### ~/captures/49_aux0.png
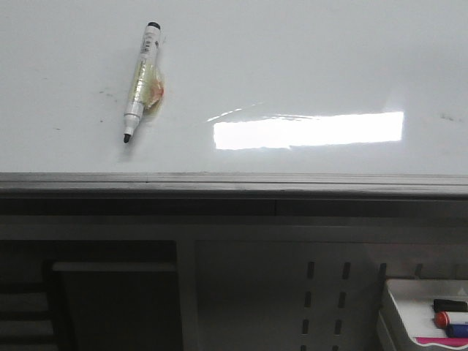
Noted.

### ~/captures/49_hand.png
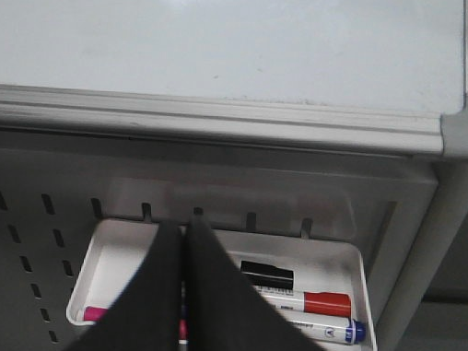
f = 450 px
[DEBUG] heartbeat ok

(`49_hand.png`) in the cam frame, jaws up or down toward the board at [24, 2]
up

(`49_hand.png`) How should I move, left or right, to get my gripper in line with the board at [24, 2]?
left

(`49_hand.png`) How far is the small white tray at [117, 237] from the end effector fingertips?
approximately 9.8 inches

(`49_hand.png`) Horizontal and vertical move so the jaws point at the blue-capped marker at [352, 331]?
4.4 inches to the right, 6.3 inches down

